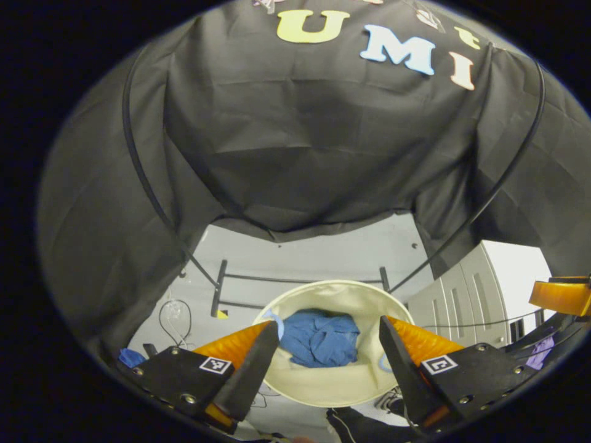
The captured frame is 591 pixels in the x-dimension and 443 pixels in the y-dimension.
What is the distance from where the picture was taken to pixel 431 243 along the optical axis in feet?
4.125

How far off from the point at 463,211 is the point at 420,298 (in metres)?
0.876

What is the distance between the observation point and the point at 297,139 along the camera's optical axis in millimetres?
848

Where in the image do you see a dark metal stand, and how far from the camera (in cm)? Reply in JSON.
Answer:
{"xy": [298, 280], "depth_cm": 101.2}

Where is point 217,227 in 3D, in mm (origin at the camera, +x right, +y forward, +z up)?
(-520, 1222, -46)

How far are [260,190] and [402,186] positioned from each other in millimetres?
910

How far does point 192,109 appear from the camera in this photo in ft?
2.254

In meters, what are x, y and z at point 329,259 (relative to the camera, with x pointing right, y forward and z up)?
(0.197, 1.140, -0.258)

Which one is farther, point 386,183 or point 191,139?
point 386,183

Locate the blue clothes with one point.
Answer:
[319,338]

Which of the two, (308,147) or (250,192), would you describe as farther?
(250,192)

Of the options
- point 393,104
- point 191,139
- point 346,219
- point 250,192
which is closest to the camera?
point 393,104

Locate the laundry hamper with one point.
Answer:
(329, 387)

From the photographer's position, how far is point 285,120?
30.45 inches

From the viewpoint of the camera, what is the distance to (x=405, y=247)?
1.258 meters

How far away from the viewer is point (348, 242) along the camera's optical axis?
4.114ft

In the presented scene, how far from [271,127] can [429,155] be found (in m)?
0.927

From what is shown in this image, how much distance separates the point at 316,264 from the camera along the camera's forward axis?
110.3cm

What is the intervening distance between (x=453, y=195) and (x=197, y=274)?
1829mm

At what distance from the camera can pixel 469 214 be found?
0.994m
